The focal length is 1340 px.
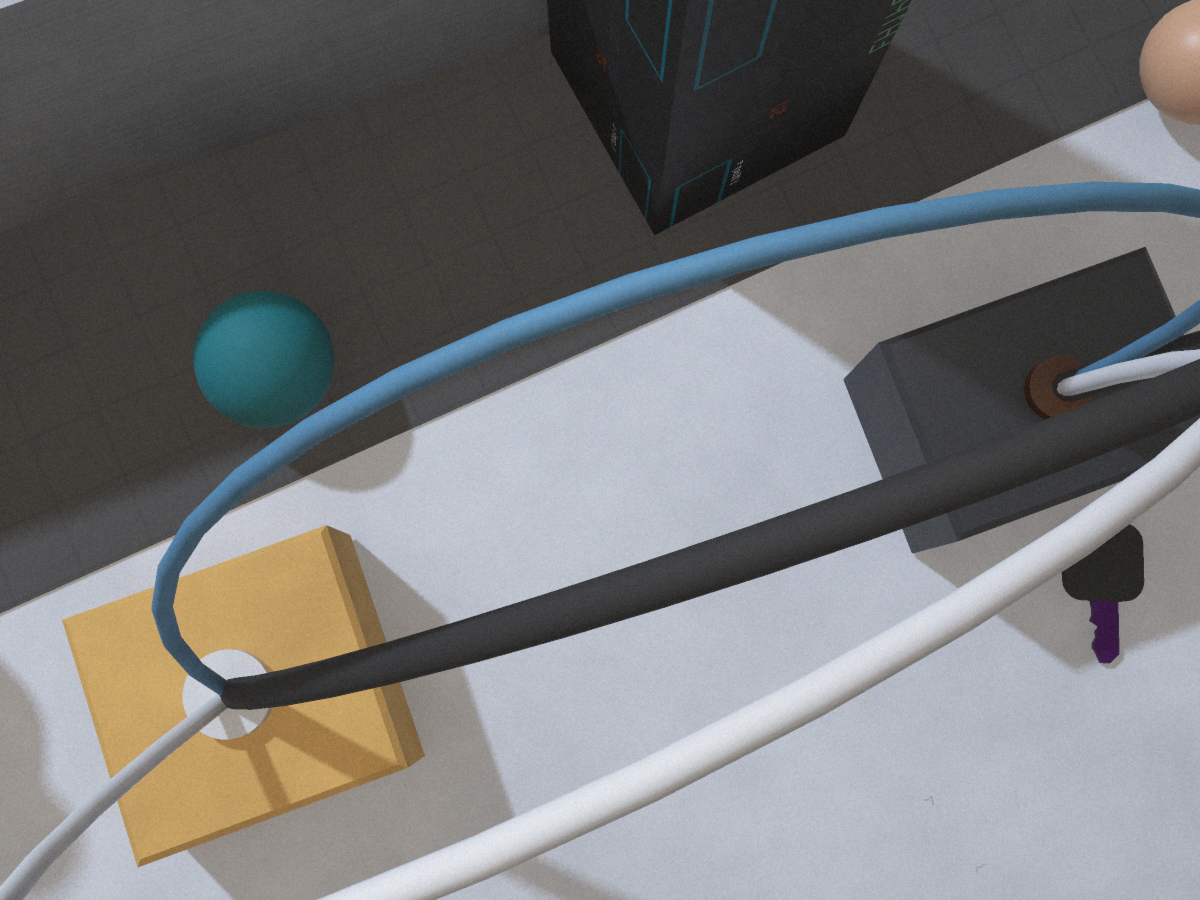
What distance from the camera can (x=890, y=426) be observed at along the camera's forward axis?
1.316ft

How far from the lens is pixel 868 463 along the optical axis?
435 mm

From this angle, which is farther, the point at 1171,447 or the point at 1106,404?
the point at 1106,404

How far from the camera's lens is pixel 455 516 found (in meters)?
0.433

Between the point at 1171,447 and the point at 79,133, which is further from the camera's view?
the point at 79,133

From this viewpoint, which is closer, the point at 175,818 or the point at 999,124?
the point at 175,818

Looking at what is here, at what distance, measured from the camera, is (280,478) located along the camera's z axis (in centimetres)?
43.3

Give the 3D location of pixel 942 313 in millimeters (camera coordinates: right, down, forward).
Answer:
(113, -45, 442)

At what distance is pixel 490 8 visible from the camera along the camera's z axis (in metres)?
0.421

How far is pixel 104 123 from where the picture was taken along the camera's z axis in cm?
40.1

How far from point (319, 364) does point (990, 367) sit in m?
0.198

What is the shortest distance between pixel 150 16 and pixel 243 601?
0.163 metres

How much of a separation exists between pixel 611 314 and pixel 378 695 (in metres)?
0.145

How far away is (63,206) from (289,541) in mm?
148

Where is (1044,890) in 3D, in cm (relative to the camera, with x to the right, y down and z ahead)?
(13.9, 13.7, 41.7)

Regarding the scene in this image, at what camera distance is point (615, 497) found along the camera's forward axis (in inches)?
17.08

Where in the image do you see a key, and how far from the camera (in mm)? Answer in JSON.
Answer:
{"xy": [1108, 586], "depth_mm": 427}

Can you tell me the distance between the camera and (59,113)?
1.266ft
